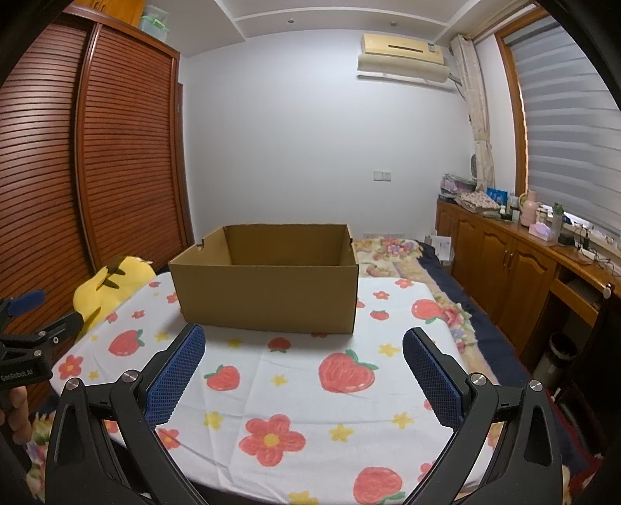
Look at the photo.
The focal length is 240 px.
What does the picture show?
An open cardboard box sits on a white cloth with strawberries and flowers in a bedroom-like room, with black gripper jaws in the foreground.
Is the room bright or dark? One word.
Bright
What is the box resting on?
It rests on a white cloth printed with strawberries and flowers.
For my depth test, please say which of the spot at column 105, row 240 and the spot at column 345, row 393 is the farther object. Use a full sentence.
Comparing how far the spot at column 105, row 240 and the spot at column 345, row 393 are from the camera, the farther is the spot at column 105, row 240.
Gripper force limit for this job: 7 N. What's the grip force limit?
The grip force limit is 7 N.
